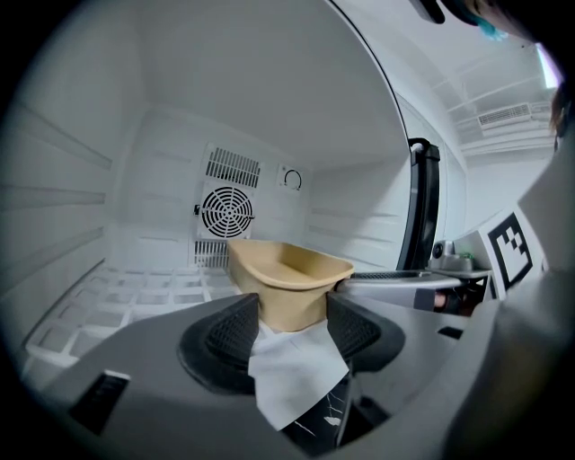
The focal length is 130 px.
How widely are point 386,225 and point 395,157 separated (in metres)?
0.11

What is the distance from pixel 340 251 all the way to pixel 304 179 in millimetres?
175

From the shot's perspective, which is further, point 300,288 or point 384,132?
point 384,132

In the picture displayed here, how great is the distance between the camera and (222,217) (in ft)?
0.63

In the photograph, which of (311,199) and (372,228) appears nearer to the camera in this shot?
(372,228)

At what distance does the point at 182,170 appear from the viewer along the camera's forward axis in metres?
0.15

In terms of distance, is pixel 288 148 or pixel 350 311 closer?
pixel 350 311

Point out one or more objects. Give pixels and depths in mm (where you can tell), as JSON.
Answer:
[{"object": "round fan grille", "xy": [226, 211], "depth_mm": 196}, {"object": "tan open-topped container", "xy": [292, 279]}, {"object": "white sheet", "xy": [296, 369]}]

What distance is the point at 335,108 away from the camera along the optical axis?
0.393ft

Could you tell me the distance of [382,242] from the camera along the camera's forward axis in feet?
0.62

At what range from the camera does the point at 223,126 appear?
6.68 inches

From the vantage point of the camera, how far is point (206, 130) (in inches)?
6.27

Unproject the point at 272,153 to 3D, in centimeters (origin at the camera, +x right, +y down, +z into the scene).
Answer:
(-3.4, -14.4, 23.6)

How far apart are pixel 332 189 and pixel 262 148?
157 mm

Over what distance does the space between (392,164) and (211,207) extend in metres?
0.29

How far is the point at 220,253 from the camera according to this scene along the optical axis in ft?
0.68

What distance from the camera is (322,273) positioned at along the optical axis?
0.15 m

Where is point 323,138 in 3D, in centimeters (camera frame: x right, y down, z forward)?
(5.1, -14.0, 18.3)
